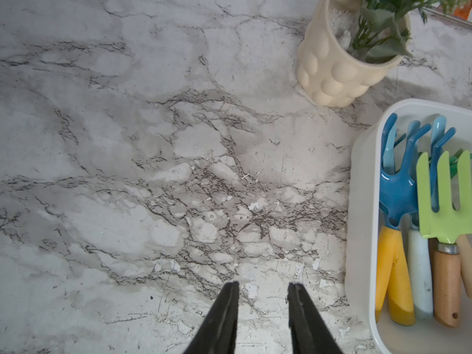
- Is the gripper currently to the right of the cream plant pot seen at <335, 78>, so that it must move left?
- No.
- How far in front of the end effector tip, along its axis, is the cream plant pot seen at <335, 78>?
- The cream plant pot seen at <335, 78>: 162 mm.
